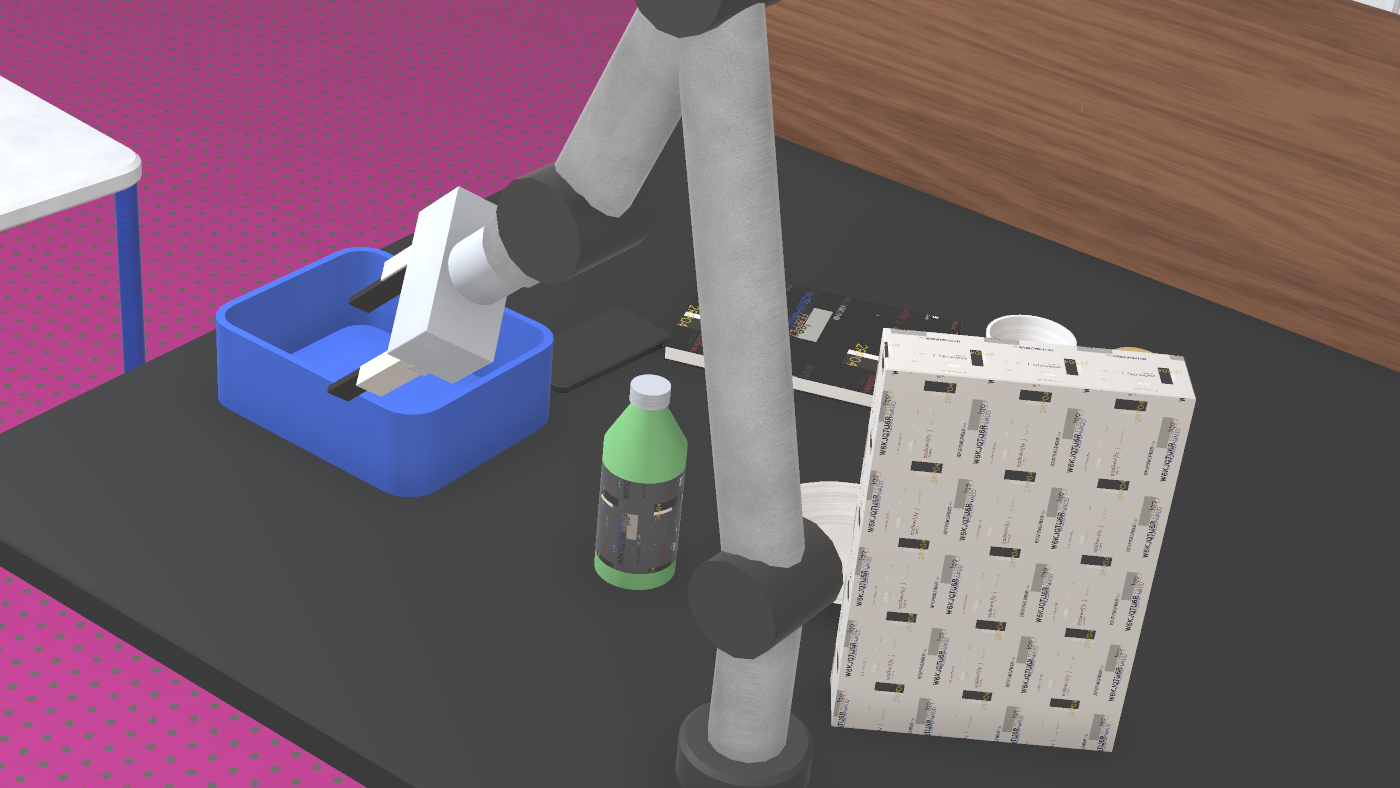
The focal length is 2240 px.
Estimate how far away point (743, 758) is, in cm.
149.8
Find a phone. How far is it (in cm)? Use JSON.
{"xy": [601, 348], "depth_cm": 200.1}
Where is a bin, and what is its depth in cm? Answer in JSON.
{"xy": [366, 422], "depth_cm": 177.4}
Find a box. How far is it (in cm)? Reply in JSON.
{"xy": [1006, 537], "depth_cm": 150.3}
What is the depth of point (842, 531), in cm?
179.6
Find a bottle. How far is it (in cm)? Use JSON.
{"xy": [641, 490], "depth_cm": 166.4}
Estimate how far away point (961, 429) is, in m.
1.460
